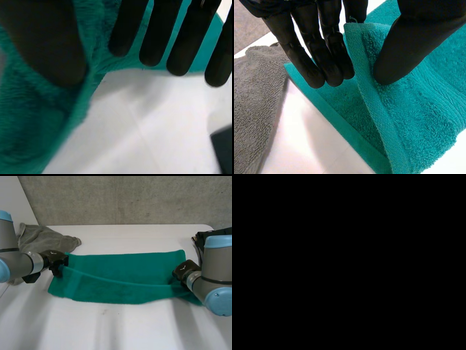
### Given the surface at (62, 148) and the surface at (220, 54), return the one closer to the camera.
The surface at (220, 54) sits closer.

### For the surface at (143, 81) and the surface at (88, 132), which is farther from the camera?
I'd go with the surface at (143, 81).

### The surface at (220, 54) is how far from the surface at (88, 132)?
Just about 4.1 inches.

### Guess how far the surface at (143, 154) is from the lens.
7.5 inches, roughly.

